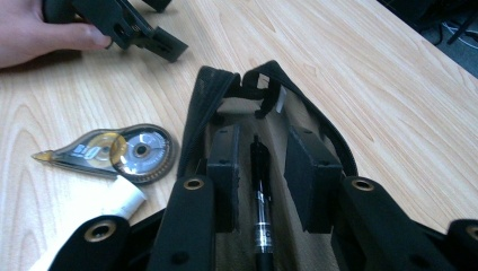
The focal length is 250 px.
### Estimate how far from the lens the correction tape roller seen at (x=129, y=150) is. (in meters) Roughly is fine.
0.19

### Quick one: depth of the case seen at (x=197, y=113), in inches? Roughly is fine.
6

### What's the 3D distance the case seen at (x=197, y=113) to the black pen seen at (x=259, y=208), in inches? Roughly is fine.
3

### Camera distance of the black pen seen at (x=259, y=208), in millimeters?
179

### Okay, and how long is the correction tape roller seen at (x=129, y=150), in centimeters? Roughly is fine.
10

